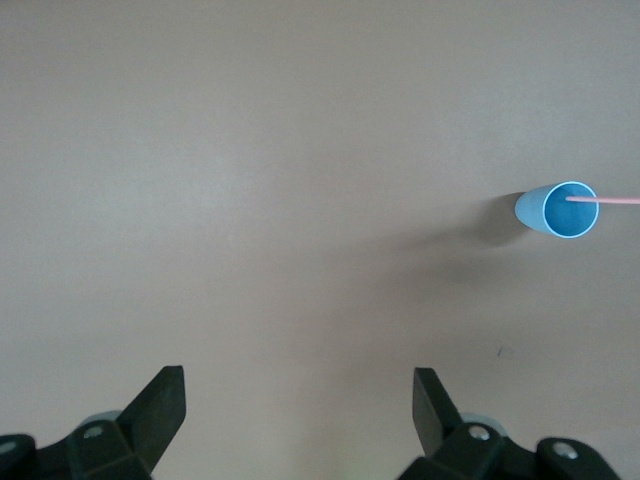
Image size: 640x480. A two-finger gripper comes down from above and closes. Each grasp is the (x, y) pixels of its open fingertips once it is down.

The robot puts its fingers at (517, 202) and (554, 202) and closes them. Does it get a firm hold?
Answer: Yes

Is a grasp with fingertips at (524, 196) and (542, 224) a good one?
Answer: No

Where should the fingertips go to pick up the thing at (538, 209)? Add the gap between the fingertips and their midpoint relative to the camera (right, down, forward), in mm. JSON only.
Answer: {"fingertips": [[519, 195], [552, 209]], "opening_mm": 54, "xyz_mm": [311, -61, 563]}

